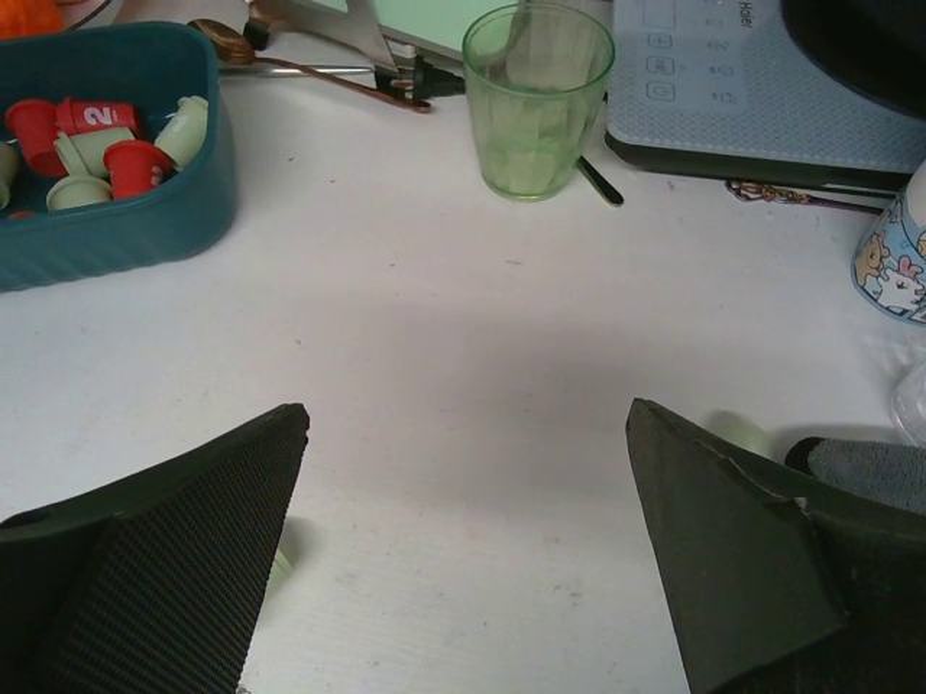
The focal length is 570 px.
**Question:** Which edge of the green cup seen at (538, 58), right or left as the camera sees it, should a person grab to hold it at the end nearest the gripper?
**Answer:** left

**Question:** Turn this photo upside down. Is the gripper then to the left or right of the green cup?
**Answer:** right

